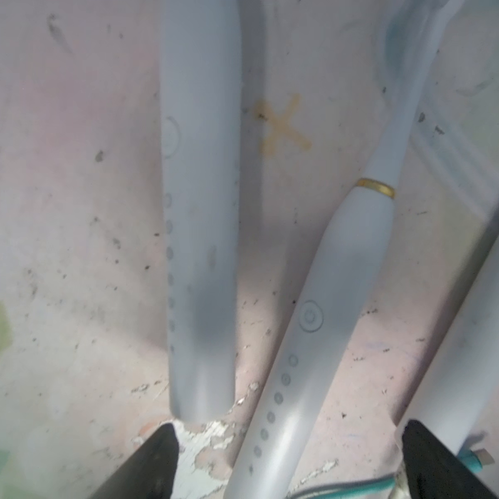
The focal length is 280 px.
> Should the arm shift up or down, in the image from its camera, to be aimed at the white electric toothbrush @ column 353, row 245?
Up
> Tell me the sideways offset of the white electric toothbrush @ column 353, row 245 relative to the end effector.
Right: 2.3 cm
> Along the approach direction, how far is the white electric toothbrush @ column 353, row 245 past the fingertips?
3.3 cm
